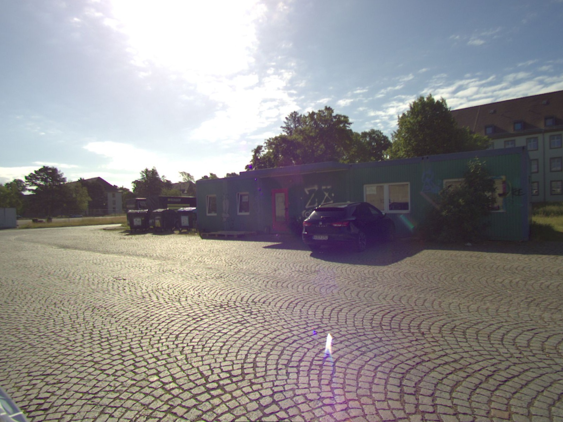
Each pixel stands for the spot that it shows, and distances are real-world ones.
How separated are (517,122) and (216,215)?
59957mm

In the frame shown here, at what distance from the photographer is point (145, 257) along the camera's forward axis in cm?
1168

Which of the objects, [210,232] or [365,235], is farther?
[210,232]

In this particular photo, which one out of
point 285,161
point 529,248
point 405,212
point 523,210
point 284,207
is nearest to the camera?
point 529,248

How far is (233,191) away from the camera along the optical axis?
18793mm

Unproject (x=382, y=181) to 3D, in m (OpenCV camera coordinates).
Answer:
(3.99, -1.15, 14.09)

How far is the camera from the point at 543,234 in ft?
40.2

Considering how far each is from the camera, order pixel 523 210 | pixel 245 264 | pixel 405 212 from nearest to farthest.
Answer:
pixel 245 264 → pixel 523 210 → pixel 405 212

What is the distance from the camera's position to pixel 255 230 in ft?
59.0

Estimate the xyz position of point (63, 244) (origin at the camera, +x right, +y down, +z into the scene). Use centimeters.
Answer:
(-1096, 167, 1714)

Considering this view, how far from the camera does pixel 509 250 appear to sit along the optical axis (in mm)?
9709

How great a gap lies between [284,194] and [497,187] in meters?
8.48

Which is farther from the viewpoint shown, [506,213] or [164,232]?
[164,232]

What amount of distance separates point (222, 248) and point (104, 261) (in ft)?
13.1

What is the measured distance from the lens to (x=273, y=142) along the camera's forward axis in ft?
142

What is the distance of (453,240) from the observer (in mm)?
11393

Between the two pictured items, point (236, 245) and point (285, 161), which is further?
point (285, 161)

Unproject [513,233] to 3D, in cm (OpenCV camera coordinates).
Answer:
(745, 71, 1165)

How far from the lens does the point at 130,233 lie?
75.3ft

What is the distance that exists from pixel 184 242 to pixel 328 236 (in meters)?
8.31

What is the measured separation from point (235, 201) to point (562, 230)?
14.8 metres

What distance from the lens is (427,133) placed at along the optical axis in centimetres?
4038

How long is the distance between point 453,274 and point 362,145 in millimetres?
72867
